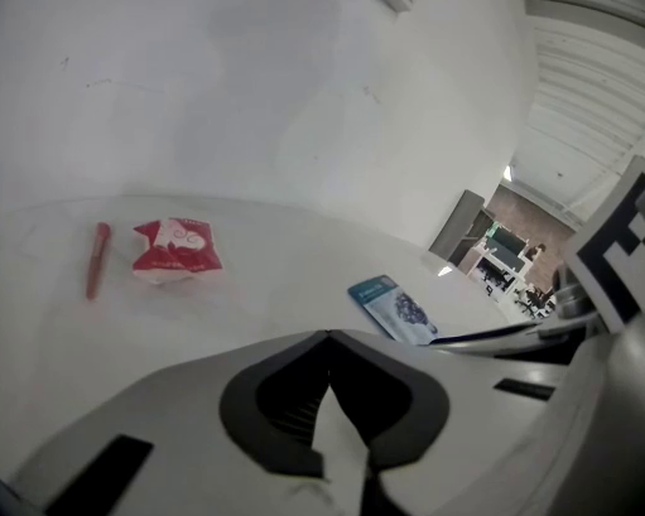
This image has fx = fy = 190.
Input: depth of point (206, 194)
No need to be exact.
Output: Maybe 0.31 meters.
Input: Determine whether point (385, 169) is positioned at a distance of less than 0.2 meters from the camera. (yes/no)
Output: no
